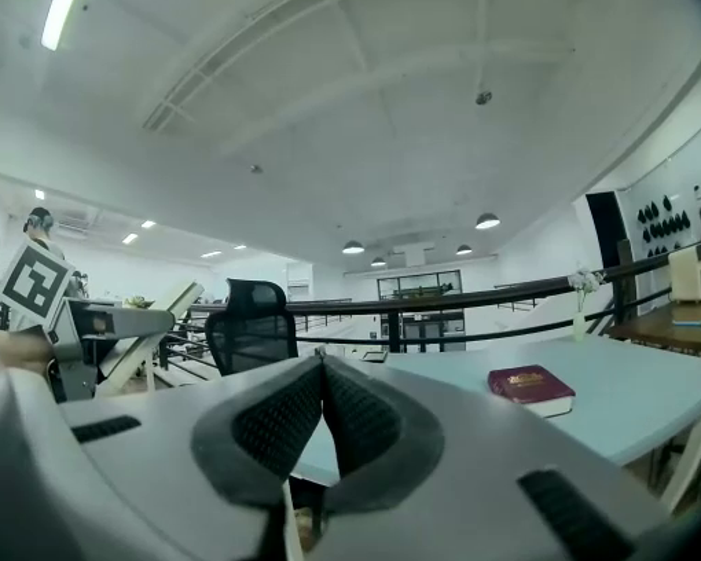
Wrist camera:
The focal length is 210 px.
1. hey which is further back, the point at 433,157 or the point at 501,352
Answer in JSON.
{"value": "point at 433,157"}
2. If I'm looking through this camera, how far away is the point at 450,176 (feet)? Answer in JSON.
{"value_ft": 11.8}
3. distance camera the point at 248,365
[feet] Answer in JSON.
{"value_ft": 2.5}
4. Depth difference? the point at 360,217 vs. the point at 202,200. [feet] Answer in JSON.
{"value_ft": 8.2}
5. What's the camera depth reading for the point at 435,329 (feet)? Answer in JSON.
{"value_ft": 22.9}
